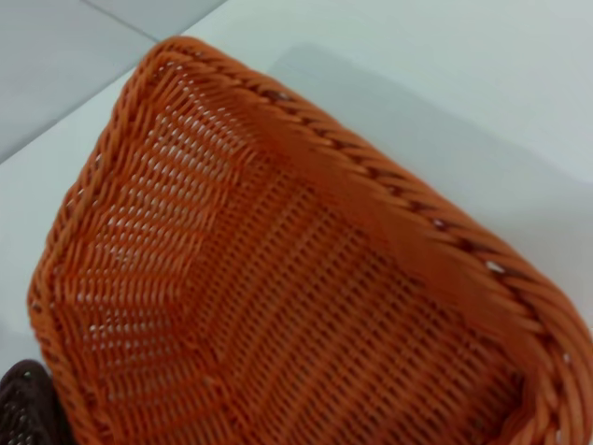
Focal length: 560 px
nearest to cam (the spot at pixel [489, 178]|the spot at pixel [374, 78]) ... the spot at pixel [489, 178]
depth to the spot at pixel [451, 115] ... 32.4 cm
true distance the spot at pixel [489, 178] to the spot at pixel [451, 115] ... 4.6 cm
